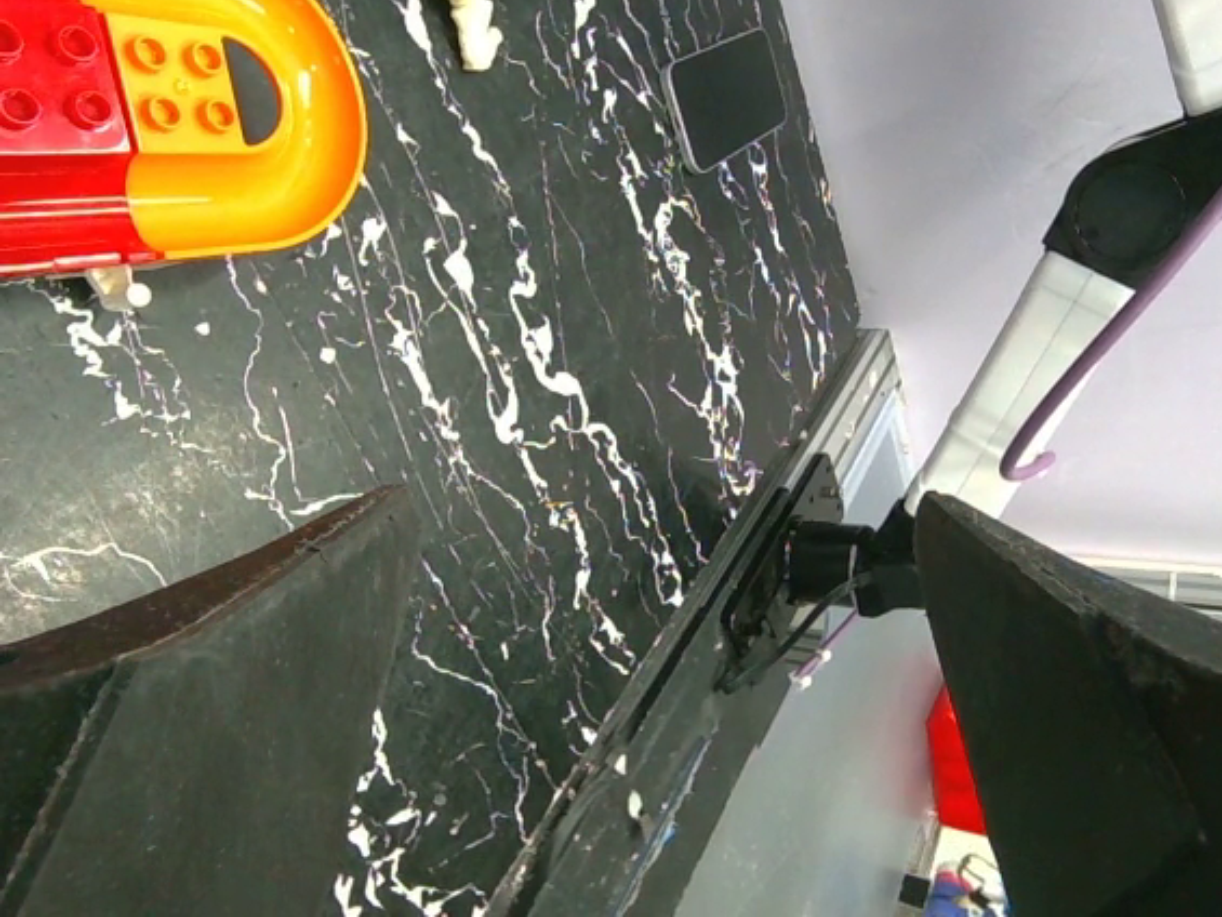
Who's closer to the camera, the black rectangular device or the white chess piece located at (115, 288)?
white chess piece
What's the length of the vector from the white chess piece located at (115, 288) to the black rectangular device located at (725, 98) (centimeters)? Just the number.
43.0
